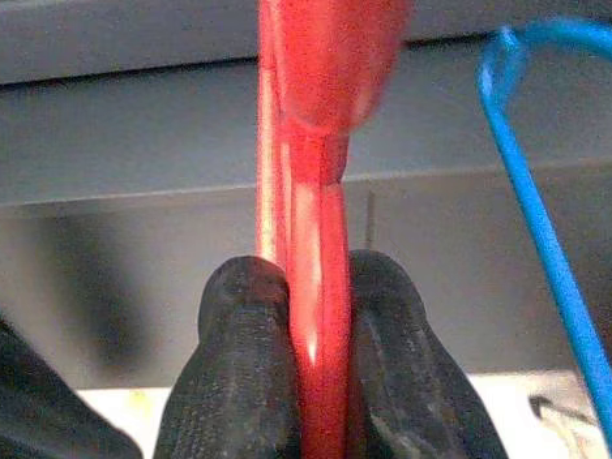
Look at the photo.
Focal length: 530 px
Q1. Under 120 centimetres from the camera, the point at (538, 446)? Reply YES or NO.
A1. YES

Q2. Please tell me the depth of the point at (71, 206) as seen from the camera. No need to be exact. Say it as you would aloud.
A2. Forty-one centimetres

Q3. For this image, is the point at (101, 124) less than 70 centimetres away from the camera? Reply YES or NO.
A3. YES

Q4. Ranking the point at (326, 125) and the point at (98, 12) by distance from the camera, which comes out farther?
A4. The point at (98, 12)

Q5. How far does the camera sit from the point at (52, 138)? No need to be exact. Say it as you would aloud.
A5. Forty-five centimetres

